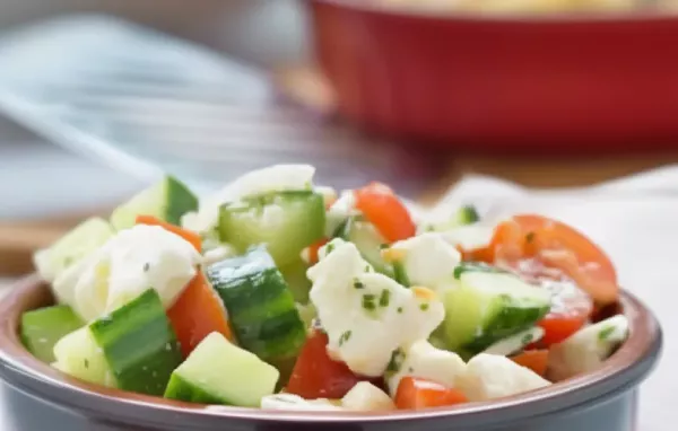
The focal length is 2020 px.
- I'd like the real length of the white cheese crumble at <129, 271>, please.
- Approximately 1.1 in
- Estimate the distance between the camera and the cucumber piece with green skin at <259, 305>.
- Approximately 15.2 in
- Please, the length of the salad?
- Approximately 4.5 in
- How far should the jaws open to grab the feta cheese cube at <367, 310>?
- Approximately 0.9 in
